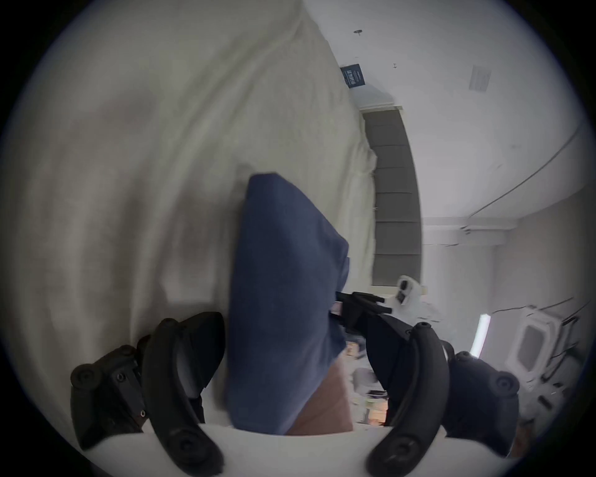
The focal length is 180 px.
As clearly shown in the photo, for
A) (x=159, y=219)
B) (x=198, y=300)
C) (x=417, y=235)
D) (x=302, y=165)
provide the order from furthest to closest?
(x=417, y=235)
(x=302, y=165)
(x=198, y=300)
(x=159, y=219)

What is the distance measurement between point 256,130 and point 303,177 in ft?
0.28

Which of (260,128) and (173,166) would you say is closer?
(173,166)

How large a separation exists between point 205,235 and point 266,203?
0.04 metres

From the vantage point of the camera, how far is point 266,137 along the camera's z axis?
0.12m

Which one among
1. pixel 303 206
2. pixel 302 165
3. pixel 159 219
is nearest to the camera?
pixel 159 219

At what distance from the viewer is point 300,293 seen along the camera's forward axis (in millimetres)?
96

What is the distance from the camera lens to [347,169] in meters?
0.40

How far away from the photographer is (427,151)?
1337 millimetres

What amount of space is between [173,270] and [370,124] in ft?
4.05

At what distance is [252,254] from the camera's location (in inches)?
3.64

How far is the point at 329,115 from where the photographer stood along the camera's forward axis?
280 millimetres

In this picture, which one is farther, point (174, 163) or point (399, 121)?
point (399, 121)

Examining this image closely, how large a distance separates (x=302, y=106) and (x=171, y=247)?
21.6 centimetres

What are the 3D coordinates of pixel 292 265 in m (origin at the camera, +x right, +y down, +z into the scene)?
(-0.003, 0.015, 0.095)

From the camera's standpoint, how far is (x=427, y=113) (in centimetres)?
87.0

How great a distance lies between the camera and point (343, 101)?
0.45m

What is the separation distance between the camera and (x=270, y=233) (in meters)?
0.09

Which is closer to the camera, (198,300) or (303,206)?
(198,300)

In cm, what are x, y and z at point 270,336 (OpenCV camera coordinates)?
(-1.6, 5.3, 8.7)

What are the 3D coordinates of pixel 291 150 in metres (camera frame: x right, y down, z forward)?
(-0.006, -0.089, 0.162)

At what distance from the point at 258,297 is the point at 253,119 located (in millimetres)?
122

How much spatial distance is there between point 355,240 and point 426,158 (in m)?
1.76
